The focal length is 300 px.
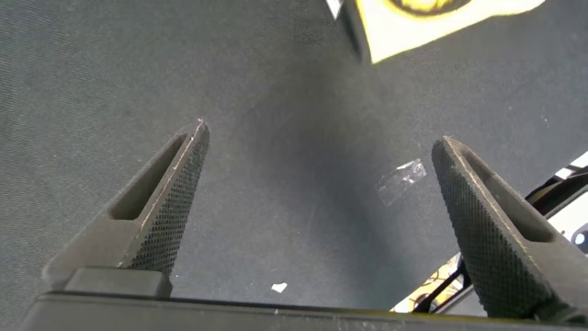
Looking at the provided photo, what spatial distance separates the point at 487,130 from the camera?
1.104ft

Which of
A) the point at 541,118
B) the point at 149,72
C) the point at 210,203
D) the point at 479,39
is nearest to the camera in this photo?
the point at 149,72

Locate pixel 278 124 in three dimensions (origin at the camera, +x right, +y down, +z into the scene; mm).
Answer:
(-9, -37, 276)

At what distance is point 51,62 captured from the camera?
8.72 inches

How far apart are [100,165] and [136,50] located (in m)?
0.099

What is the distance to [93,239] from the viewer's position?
0.071m

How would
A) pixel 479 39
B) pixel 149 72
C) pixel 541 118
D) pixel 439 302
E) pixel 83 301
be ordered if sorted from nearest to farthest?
pixel 83 301, pixel 149 72, pixel 479 39, pixel 541 118, pixel 439 302

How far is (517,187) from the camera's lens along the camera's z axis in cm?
36.6

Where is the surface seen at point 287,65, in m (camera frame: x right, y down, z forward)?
(-0.001, -0.088, 0.265)

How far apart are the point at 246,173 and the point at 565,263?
0.234m

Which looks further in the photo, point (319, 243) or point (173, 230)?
point (319, 243)

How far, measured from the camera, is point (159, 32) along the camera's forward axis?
0.234m

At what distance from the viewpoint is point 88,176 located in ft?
0.804

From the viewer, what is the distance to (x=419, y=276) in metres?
0.366

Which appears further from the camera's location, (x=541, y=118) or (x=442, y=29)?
(x=541, y=118)

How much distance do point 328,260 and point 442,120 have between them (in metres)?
0.196

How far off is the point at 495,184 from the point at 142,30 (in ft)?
0.828

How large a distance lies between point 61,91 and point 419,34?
318mm

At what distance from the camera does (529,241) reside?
0.247ft

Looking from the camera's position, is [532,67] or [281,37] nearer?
[281,37]

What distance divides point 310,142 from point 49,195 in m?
0.228

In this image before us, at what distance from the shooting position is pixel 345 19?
0.269 metres

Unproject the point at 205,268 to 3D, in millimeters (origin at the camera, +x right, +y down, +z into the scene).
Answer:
(-82, 103, 291)
